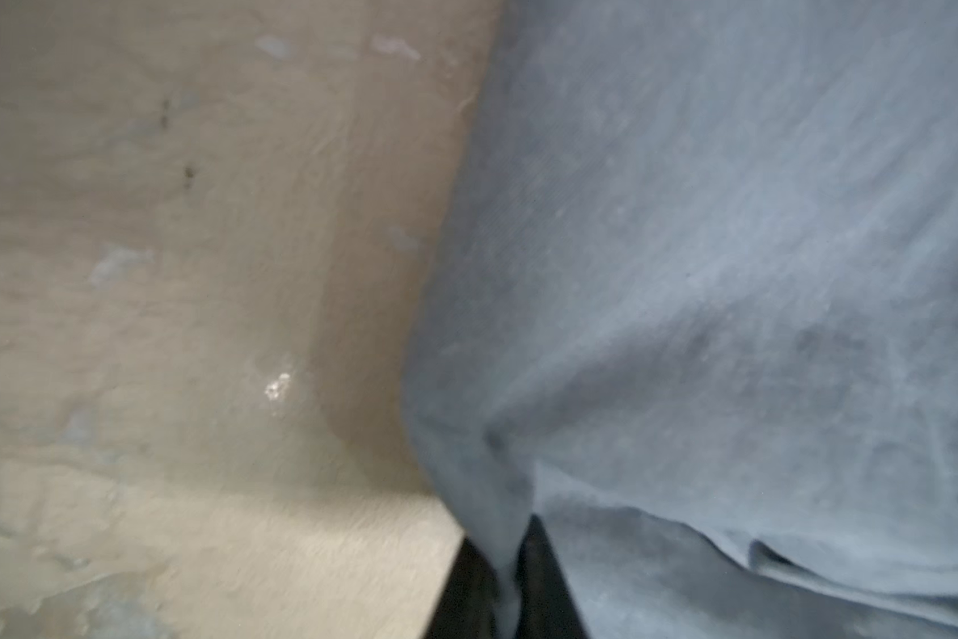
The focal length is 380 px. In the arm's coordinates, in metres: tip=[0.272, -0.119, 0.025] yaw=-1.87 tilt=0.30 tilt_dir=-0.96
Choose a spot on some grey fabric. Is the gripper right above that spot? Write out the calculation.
Grey fabric: at (740, 349)
Going straight down, the gripper lands at: (501, 540)
Error right in the image ≈ 0.055 m
Error up in the image ≈ 0.045 m
Image right, in the arm's axes = (cos(yaw), sin(yaw)) = (cos(-1.87), sin(-1.87)) = (-0.295, -0.956)
Image up, in the arm's axes = (-sin(yaw), cos(yaw)) = (0.956, -0.295)
Move = error right × image right + error up × image up = 0.055 × (-0.295, -0.956) + 0.045 × (0.956, -0.295) = (0.027, -0.066) m
Goal = tip + move = (0.272, -0.119) + (0.027, -0.066) = (0.299, -0.185) m
Distance to move = √(0.027² + (-0.066)²) = 0.071 m
Lined up (within 0.02 m)? 0.071 ≥ 0.02, so no
